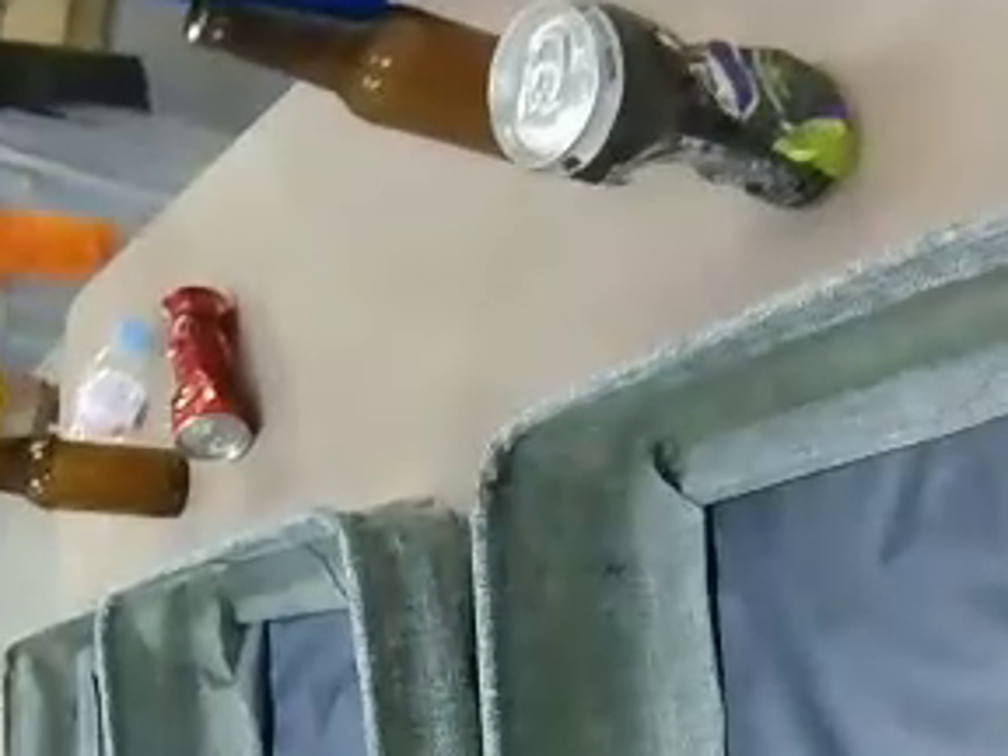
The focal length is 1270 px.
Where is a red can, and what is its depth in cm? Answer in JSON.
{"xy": [211, 414], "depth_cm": 83.9}
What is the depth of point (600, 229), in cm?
54.6
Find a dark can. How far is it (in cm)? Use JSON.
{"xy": [600, 92], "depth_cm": 36.0}
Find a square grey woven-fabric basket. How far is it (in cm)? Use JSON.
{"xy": [372, 575], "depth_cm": 53.5}
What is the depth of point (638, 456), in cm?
47.8
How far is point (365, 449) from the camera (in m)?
0.72
